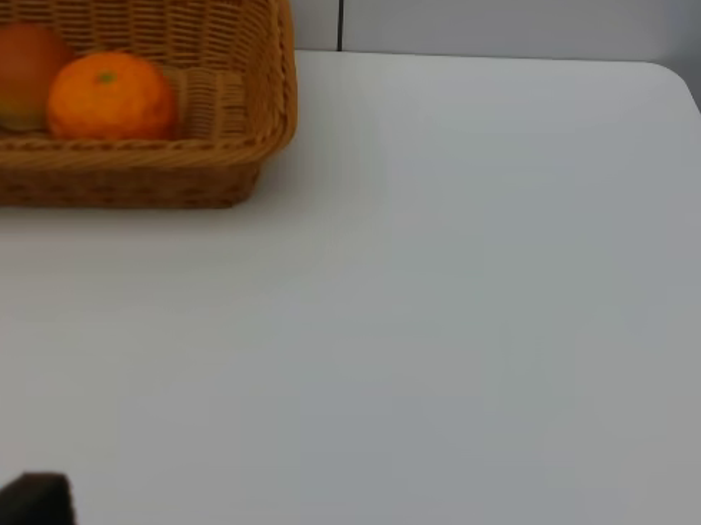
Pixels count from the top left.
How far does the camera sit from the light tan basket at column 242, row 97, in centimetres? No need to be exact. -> 61 cm
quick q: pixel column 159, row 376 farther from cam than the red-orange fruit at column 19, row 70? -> no
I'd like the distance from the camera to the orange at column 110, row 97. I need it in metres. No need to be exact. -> 0.51 m
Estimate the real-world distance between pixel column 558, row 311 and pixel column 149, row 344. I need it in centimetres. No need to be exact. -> 23 cm
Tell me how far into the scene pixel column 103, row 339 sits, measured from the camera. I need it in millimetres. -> 473 mm
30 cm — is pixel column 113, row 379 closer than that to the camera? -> no
